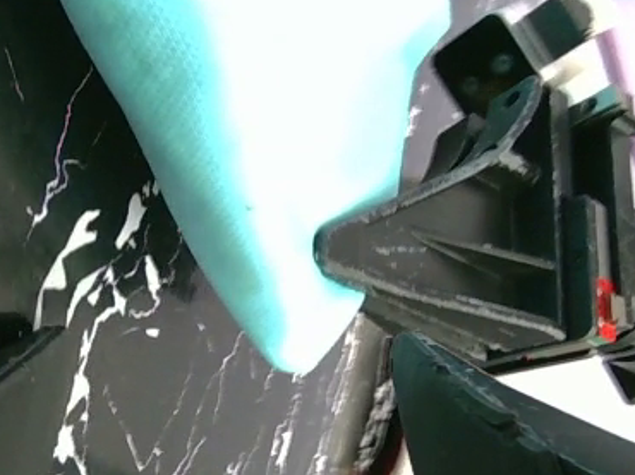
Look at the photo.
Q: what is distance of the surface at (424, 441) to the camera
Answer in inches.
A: 5.0 inches.
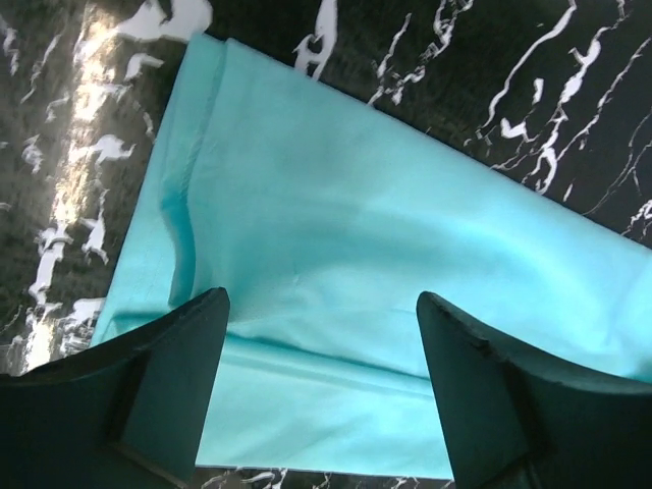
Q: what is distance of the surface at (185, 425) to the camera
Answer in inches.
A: 4.3 inches.
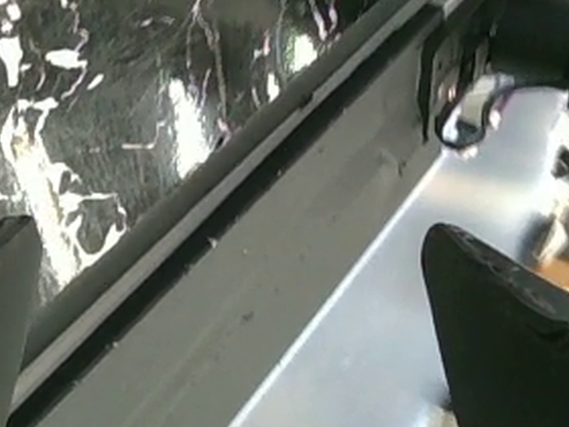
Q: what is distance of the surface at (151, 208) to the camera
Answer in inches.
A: 11.5 inches.
